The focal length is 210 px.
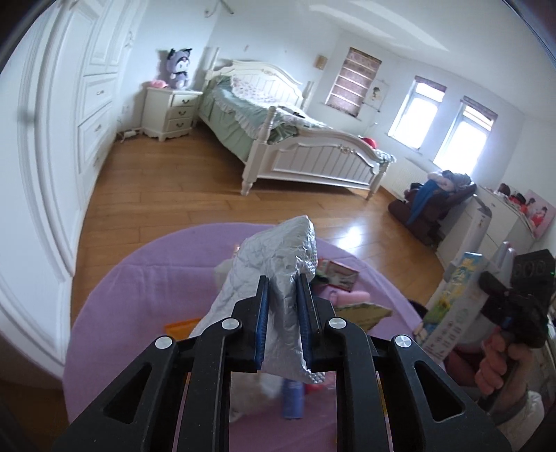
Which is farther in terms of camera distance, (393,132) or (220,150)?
(393,132)

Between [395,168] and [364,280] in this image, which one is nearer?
[364,280]

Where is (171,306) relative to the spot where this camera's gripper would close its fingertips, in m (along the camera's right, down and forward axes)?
(-0.129, 0.054, 0.092)

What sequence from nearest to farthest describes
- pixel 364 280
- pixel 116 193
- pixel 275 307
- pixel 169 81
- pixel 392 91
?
pixel 275 307, pixel 364 280, pixel 116 193, pixel 169 81, pixel 392 91

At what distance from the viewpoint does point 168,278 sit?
249mm

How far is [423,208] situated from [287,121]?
1983mm

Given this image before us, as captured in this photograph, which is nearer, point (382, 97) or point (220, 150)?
point (220, 150)

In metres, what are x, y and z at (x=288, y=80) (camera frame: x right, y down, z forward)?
(0.154, -2.584, 3.021)

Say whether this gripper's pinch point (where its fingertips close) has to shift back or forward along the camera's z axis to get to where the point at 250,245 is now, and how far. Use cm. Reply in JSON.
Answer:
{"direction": "forward", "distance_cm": 2.4}

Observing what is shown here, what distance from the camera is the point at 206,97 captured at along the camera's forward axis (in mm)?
2416

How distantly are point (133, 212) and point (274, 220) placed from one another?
95.6 centimetres

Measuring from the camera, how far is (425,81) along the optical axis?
2.415 metres

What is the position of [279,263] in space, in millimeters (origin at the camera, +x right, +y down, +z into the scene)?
(0, 19, 133)

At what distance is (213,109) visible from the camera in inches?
85.59

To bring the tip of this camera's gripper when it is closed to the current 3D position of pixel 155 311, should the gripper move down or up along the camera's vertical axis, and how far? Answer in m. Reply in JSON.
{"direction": "down", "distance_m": 0.057}

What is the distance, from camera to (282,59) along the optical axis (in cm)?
272.8

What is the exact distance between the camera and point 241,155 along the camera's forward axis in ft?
5.332

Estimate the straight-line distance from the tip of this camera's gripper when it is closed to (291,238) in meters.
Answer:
0.035

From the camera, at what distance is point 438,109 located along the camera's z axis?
2404 millimetres

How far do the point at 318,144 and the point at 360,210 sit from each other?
0.970 metres

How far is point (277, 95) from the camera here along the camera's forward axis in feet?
10.202

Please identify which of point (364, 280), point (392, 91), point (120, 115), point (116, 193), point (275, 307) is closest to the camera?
point (275, 307)

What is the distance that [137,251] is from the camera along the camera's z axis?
25.7cm

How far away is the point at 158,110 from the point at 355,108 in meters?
3.406

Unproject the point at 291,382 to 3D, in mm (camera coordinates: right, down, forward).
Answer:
(11, 142, 167)

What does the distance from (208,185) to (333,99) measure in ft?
10.788

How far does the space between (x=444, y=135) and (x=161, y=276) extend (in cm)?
390.3
